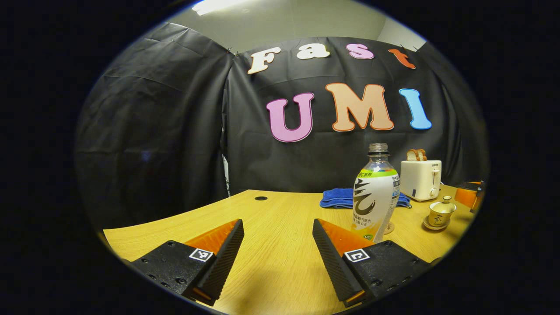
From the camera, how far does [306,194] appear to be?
0.680m

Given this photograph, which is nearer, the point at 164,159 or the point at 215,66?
the point at 164,159

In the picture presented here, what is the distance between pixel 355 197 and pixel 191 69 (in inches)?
42.29

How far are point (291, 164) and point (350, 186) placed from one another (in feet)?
1.236

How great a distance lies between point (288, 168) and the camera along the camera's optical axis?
32.46 inches

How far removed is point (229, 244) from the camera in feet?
0.287

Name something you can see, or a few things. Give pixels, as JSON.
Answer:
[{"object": "lidded teacup", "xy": [440, 213]}, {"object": "water bottle", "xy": [376, 194]}]

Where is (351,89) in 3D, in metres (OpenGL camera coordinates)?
(0.394, 0.452, -0.624)

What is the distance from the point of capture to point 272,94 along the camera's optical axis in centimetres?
83.6

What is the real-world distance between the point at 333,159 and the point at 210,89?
3.051 feet

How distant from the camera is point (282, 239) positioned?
26.6 cm

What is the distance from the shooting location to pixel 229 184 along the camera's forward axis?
2.775 feet

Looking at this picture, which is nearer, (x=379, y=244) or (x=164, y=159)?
(x=379, y=244)

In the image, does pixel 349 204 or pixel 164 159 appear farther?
pixel 164 159

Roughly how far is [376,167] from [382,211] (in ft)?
0.200

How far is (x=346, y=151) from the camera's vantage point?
69.7cm

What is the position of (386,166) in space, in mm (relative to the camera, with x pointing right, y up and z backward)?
(128, -9, -135)

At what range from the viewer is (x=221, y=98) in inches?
32.85
